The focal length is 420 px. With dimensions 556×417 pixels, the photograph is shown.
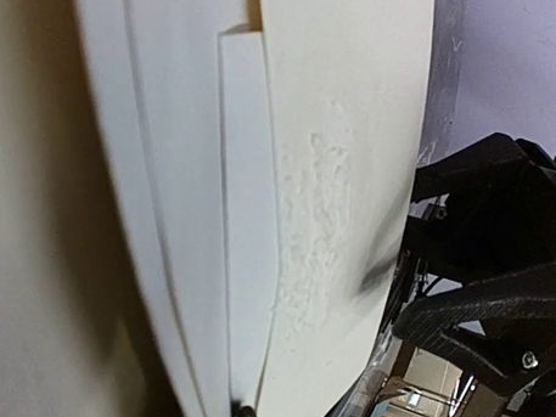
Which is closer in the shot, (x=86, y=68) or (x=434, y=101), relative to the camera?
(x=86, y=68)

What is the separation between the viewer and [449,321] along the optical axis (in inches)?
4.54

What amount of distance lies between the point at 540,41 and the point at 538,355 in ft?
2.09

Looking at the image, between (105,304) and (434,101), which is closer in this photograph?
(105,304)

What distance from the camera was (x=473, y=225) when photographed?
16.9 centimetres

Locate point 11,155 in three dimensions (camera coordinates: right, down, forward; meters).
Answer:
(-0.031, -0.006, 0.041)

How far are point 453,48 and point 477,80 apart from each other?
10.02 inches

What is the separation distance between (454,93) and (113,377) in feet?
1.92

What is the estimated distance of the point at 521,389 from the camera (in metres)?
0.13

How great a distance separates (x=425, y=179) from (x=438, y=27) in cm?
19.5

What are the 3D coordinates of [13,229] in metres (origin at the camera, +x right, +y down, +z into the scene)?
(-0.032, 0.003, 0.043)

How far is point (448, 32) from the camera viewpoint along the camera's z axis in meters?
0.35

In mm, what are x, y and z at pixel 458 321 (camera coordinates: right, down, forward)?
(55, 34, 116)

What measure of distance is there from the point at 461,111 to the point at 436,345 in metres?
0.63

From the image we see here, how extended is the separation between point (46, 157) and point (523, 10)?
740 millimetres

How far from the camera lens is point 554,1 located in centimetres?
52.6

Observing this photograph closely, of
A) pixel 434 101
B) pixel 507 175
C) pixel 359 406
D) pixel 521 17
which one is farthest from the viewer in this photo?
pixel 521 17

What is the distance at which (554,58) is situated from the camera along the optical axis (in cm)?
55.9

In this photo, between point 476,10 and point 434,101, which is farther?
point 476,10

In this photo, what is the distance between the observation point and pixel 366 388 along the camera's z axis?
16.56 inches

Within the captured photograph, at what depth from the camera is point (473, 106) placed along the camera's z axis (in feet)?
2.11

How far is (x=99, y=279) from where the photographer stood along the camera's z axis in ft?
0.18

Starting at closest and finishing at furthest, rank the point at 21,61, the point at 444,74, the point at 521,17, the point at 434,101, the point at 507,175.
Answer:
the point at 21,61 → the point at 507,175 → the point at 434,101 → the point at 444,74 → the point at 521,17
